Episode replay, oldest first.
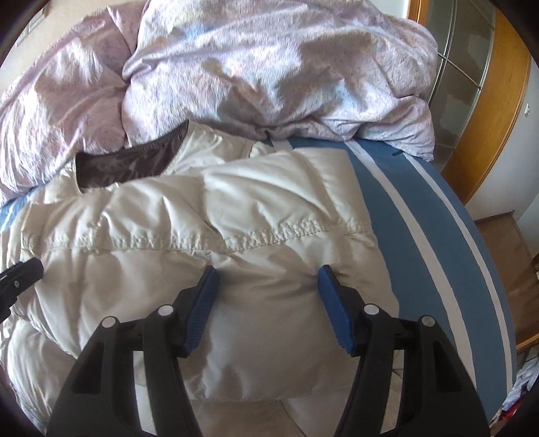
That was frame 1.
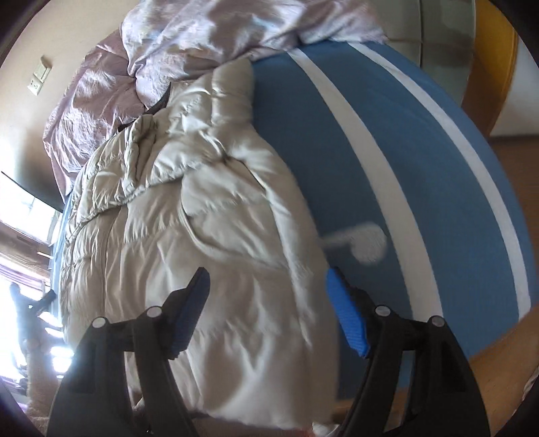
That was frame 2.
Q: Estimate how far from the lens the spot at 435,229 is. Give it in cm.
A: 13.5
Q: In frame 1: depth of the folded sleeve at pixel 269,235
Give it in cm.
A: 13.2
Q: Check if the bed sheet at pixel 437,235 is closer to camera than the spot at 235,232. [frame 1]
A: no
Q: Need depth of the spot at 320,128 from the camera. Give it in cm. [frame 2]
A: 21.4
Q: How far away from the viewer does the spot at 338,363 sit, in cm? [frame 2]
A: 11.2
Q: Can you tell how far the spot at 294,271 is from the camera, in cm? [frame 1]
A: 11.9
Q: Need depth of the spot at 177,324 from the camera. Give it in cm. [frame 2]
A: 6.8
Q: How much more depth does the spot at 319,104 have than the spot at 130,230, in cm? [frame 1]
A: 14.3
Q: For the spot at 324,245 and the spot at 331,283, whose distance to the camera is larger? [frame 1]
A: spot at 324,245
